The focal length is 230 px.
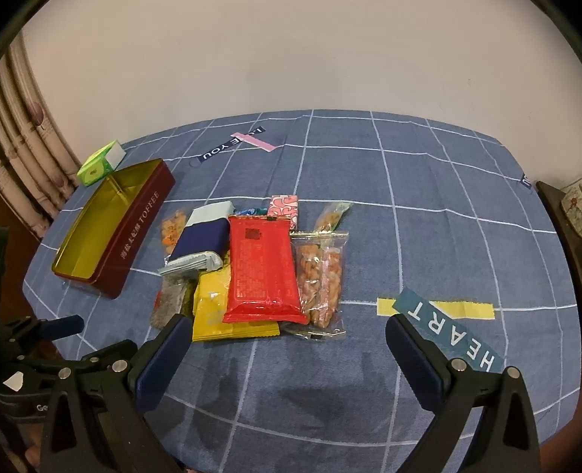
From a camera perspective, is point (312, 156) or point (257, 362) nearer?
point (257, 362)

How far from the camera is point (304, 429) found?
0.442 feet

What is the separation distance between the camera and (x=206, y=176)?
35.7 centimetres

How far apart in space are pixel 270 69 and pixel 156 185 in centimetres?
34.0

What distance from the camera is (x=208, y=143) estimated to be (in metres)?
0.43

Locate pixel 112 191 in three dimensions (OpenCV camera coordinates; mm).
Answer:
(-378, -101, 377)

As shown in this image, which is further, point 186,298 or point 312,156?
point 312,156

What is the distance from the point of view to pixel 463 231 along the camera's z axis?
225 millimetres

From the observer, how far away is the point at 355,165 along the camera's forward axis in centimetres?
31.8

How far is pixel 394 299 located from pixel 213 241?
7.01 inches

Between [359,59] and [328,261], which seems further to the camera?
[359,59]

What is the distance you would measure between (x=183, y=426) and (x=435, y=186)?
1.340 ft

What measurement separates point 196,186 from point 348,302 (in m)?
0.29

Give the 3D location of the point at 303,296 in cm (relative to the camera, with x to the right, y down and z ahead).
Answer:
(1.1, 5.0, 19.0)

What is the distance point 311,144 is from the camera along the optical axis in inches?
14.36

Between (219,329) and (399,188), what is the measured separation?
0.884ft

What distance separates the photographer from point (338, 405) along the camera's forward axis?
0.14 metres

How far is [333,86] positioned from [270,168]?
10.25 inches

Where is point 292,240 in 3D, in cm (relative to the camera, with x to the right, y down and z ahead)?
(0.2, 0.4, 22.2)

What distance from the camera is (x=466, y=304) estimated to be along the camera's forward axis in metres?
0.17

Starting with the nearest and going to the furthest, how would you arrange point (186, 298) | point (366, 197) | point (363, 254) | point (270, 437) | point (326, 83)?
point (270, 437), point (186, 298), point (363, 254), point (366, 197), point (326, 83)

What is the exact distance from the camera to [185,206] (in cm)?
31.9

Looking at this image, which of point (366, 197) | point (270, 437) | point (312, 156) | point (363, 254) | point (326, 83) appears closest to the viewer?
point (270, 437)
